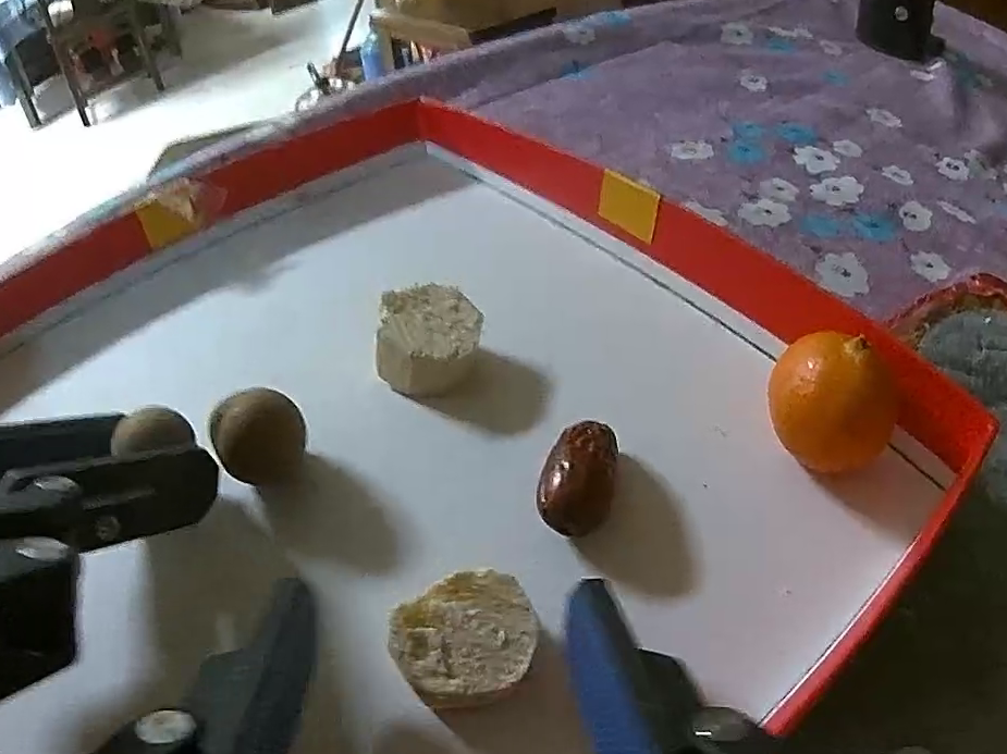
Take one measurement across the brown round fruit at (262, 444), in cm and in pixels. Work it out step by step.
True size ≈ 2.2 cm
Edge pixels: (244, 391), (275, 482)
Apparent size = sqrt((275 - 244)^2 + (482 - 391)^2) = 96 px
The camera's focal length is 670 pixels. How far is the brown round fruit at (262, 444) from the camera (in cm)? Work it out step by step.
Distance = focal length * true size / apparent size = 670 * 2.2 / 96 = 15.4 cm
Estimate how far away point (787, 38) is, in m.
0.35
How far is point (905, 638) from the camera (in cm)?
12.2
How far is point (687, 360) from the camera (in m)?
0.18
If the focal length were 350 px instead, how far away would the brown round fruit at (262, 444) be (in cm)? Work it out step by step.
Distance = focal length * true size / apparent size = 350 * 2.2 / 96 = 8.0 cm
